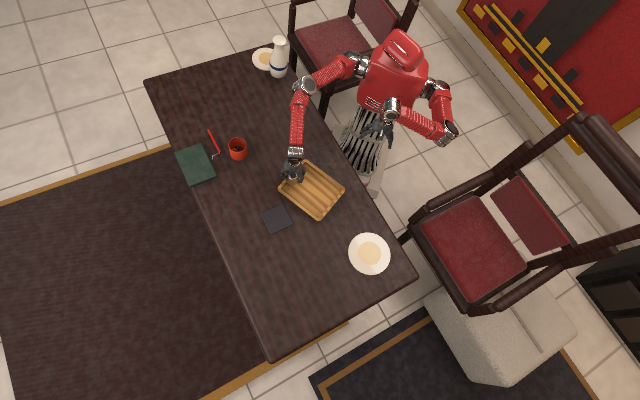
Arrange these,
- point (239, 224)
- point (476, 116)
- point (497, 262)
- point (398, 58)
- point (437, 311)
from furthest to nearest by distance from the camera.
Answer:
point (476, 116) > point (437, 311) > point (497, 262) > point (239, 224) > point (398, 58)

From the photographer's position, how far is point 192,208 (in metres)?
2.56

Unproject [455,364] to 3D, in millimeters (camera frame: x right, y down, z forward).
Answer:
(915, 1111, 2395)

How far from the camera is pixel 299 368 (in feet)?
7.45

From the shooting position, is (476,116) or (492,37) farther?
(476,116)

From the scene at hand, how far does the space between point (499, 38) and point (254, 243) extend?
8.820 feet

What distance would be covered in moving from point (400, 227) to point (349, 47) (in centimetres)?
141.0

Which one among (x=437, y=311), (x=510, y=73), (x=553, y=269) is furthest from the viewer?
(x=510, y=73)

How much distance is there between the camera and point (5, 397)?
200.6 centimetres

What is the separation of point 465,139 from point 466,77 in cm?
73.0

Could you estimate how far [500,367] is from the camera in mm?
2019

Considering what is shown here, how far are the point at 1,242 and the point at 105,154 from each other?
0.84 metres

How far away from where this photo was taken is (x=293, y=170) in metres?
1.74

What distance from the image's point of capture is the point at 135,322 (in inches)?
87.63

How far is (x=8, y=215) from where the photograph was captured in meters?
2.37

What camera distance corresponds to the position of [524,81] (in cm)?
291.1

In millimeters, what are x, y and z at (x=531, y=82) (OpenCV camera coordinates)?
(1710, -950, 2868)

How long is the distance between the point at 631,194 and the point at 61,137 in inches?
136.56

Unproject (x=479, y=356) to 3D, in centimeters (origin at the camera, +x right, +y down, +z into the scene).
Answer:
(94.9, 93.2, 211.2)

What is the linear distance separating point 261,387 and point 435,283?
139.3 cm

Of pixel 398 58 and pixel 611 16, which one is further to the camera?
pixel 611 16

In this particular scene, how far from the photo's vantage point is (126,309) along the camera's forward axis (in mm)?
2247

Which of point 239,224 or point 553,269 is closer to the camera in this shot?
point 239,224
